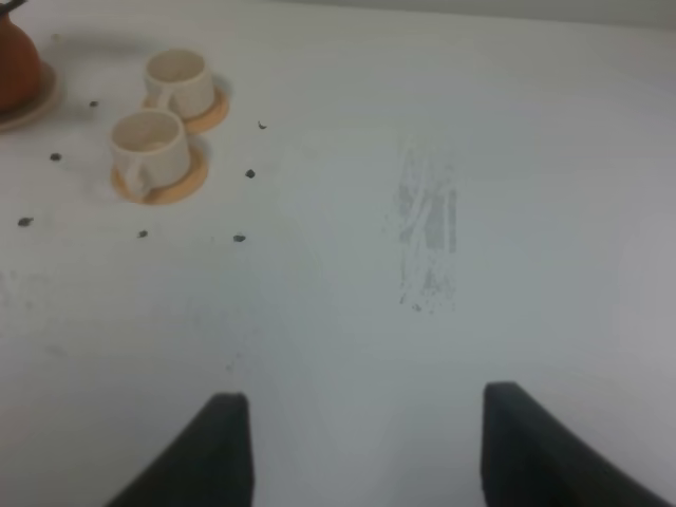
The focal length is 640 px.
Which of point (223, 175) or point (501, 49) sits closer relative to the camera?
point (223, 175)

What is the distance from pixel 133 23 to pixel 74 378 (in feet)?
1.38

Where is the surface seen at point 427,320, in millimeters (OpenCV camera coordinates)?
(57, 43, 423)

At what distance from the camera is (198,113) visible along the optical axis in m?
0.55

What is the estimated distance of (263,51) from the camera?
640 mm

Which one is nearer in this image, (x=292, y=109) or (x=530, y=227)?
(x=530, y=227)

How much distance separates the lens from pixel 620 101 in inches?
23.33

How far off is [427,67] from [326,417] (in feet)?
1.26

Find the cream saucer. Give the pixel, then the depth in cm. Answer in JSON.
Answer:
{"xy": [37, 104], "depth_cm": 55.8}

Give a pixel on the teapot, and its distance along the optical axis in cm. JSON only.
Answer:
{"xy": [8, 63], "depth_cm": 51.9}

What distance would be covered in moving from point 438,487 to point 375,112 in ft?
1.12

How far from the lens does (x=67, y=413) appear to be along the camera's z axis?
37.5 centimetres

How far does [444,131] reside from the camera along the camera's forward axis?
0.56 meters

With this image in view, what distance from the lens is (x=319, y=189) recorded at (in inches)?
19.97

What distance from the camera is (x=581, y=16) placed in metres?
0.69

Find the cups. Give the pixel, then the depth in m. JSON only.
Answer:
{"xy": [149, 143], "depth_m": 0.501}

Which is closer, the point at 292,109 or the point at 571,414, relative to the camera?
the point at 571,414

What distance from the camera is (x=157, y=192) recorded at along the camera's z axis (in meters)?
0.49

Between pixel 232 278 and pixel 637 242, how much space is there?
293 mm

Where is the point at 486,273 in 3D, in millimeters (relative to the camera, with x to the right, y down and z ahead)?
(102, 13, 450)
